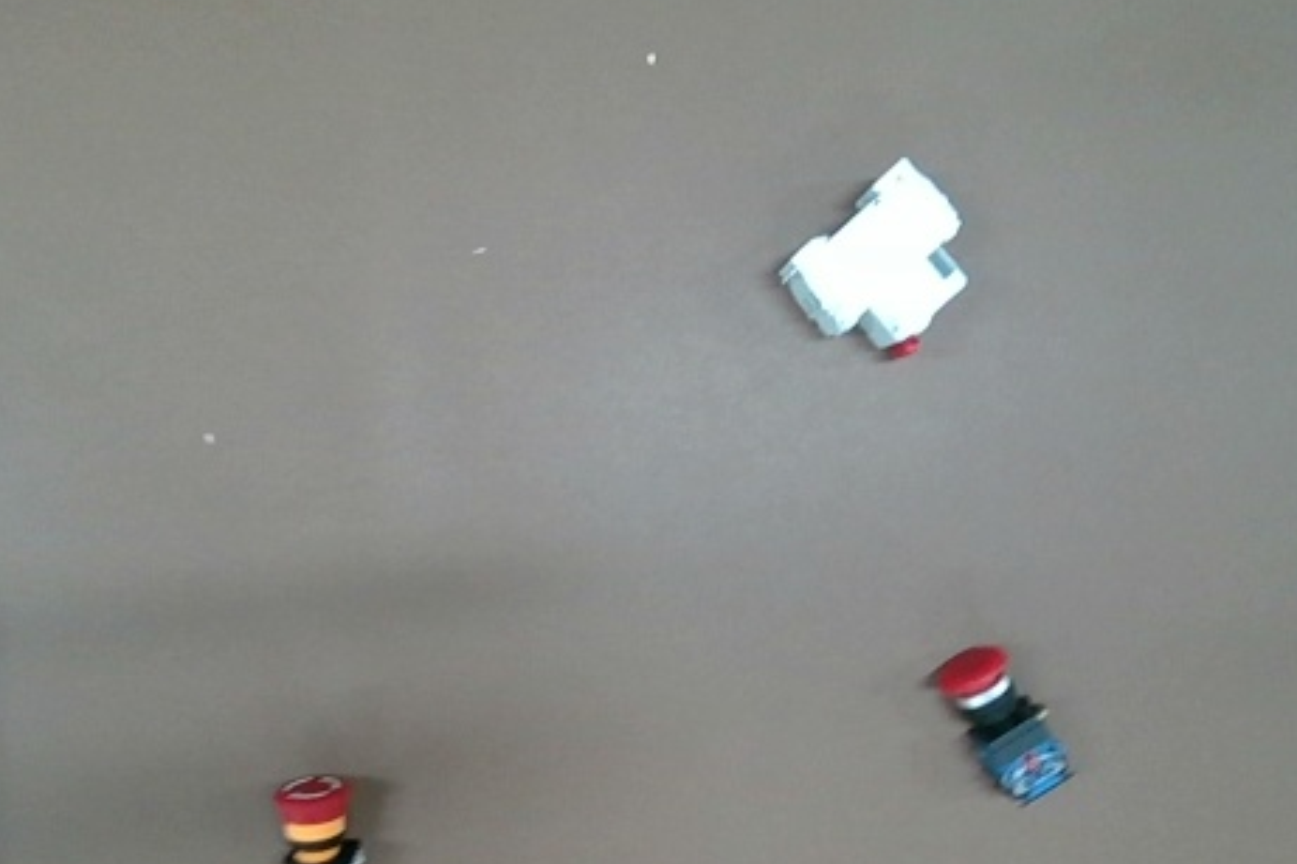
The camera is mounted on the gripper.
Question: To slide the red-and-yellow button @ (316, 854) toward the white breaker @ (876, 257), which way do I push it, right or left, from the camera's view?
Answer: right

Question: Setting something down next to the white breaker @ (876, 257) but not between the white breaker @ (876, 257) and the red-and-yellow button @ (316, 854), which side of the white breaker @ (876, 257) should it go, left or right?
Answer: right

